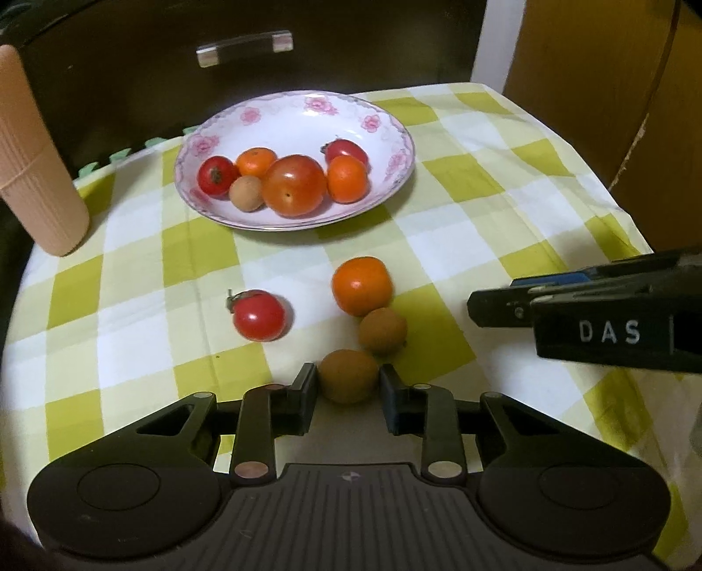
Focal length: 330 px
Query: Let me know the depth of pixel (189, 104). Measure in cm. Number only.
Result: 27.2
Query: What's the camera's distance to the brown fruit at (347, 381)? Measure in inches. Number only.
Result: 5.7
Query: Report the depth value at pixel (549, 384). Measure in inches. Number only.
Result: 6.8
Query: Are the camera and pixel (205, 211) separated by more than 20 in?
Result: no
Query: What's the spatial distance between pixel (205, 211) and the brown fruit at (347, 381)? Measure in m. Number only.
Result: 0.136
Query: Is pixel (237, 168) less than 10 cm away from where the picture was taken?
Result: no
